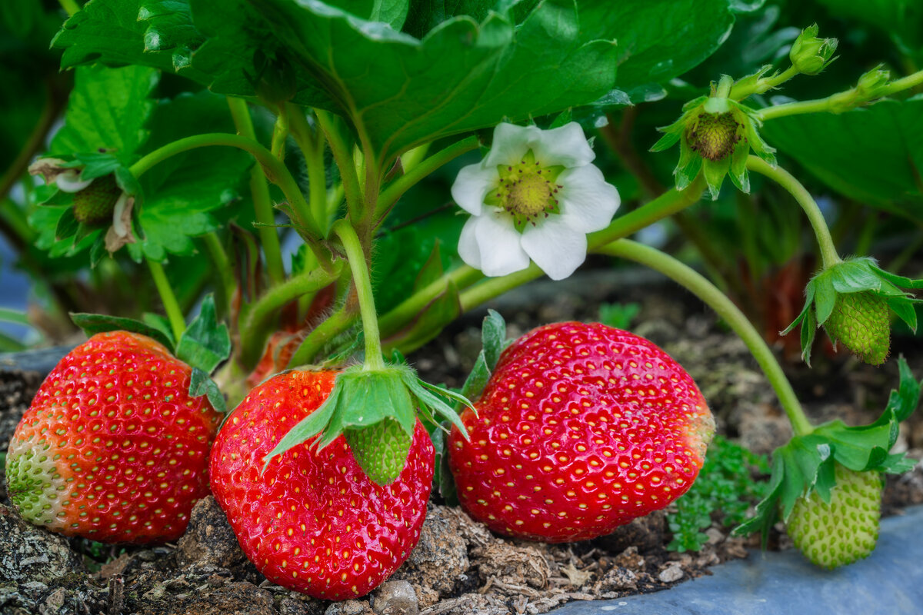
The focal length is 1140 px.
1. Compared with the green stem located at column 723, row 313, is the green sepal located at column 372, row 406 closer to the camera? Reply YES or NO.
YES.
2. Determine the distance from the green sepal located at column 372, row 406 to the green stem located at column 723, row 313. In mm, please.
82
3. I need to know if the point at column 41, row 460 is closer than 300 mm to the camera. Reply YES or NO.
YES.
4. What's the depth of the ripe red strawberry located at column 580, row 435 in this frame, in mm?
190
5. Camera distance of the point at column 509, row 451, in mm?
192
